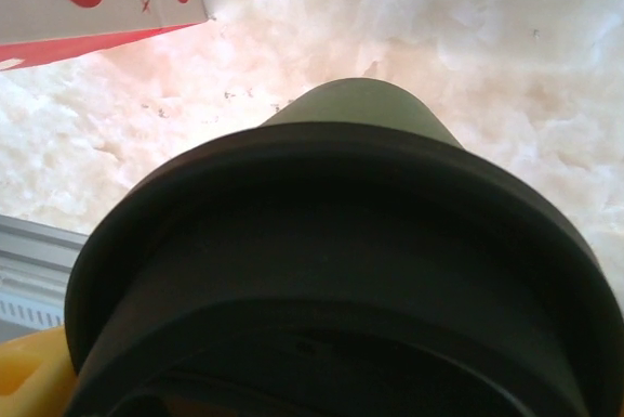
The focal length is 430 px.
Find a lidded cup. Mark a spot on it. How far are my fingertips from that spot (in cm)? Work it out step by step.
Where the fingertips would meet: pixel (334, 333), depth ≈ 9.3 cm
Lidded cup: pixel (342, 265), depth ≈ 5.3 cm
Ahead = object depth − fingertip depth = 5.3 − 9.3 = -4.0 cm
Right of the fingertips ≈ 0.1 cm
Down from the fingertips ≈ -2.4 cm
Total distance = √(ahead² + right² + down²) = √((-4.0)² + 0.1² + (-2.4)²) = 4.7 cm
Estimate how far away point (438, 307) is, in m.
0.052
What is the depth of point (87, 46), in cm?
21.2
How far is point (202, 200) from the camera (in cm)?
6.7
